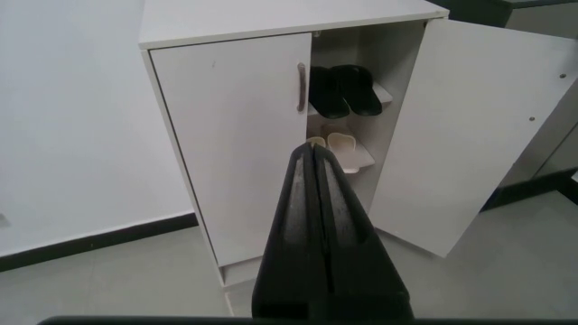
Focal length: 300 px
What's the distance to pixel (245, 38) from the camera position? (in cm)
~42.4 centimeters
Find the real distance, not the image one, between pixel (367, 42) and pixel (29, 186). (in cm)
~95.0 centimeters
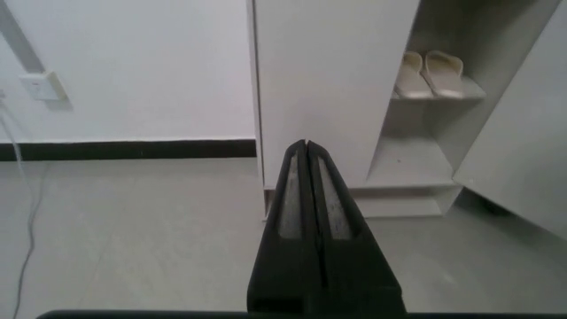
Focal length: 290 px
What's the distance to pixel (118, 293) from the camera position? (in cm)
~64.9 centimeters
Find the real distance, not the image one, between pixel (232, 166) and pixel (118, 293). (in cm)
~44.0 centimeters
